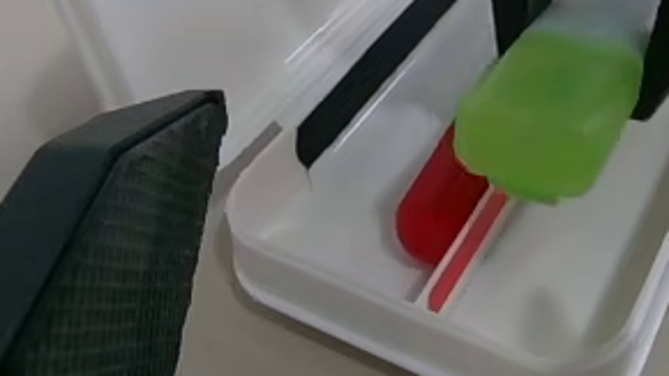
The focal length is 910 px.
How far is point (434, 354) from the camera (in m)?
0.162
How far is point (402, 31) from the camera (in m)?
0.244
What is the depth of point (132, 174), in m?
0.077
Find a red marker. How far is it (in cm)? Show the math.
Pixel: (430, 201)
Edge pixels: (414, 182), (469, 217)
Span in pixels = sqrt((469 - 414)^2 + (217 - 182)^2) = 65 px
True span ≈ 1.4 cm
Distance = focal length * true span / span in pixels = 910 * 1.4 / 65 = 19.6 cm
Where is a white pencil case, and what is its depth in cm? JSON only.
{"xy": [492, 354], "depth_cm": 15.5}
